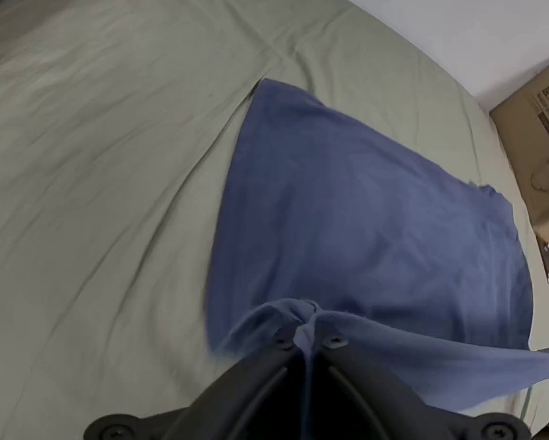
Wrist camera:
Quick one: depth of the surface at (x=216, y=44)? Roughly 32.9 cm.
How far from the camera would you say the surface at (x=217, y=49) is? The camera is 32.5 cm from the surface at (x=217, y=49).
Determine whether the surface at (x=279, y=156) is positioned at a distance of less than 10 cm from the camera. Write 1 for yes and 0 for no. 0
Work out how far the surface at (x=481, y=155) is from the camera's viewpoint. It's roughly 57.7 cm from the lens.
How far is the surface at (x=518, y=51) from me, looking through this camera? Around 61.3 cm.
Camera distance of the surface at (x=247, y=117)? Its depth is about 29.2 cm.
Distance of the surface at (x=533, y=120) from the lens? Roughly 66.3 cm from the viewpoint.
